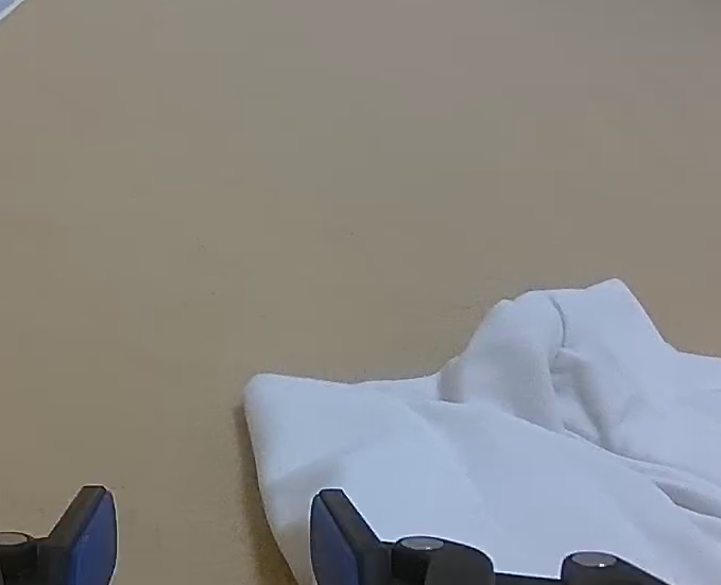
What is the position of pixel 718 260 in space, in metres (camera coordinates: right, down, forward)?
(0.234, -0.022, 0.476)

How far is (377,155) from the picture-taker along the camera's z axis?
0.46 meters

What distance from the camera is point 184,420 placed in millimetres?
283

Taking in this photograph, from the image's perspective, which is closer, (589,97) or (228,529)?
(228,529)

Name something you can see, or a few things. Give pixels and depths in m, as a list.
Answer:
- tan bed (239,137): 0.442 m
- white short-sleeved shirt (716,457): 0.314 m

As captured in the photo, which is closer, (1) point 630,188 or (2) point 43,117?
(2) point 43,117

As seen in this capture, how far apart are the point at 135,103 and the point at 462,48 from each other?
29.2 cm

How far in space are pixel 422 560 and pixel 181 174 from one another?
0.33 metres

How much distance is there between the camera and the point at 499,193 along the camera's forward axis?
462mm

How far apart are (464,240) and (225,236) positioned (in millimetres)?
128

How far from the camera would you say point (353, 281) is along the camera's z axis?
1.205 feet

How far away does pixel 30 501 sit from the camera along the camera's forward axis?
0.24 m

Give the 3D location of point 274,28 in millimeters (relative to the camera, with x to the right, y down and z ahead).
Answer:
(-60, -200, 571)

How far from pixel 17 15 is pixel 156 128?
19.2 centimetres

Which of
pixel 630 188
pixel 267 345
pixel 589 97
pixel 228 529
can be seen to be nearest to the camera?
pixel 228 529

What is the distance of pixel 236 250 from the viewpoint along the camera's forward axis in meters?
0.36

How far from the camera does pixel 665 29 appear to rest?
0.83 m

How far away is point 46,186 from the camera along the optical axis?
1.208ft
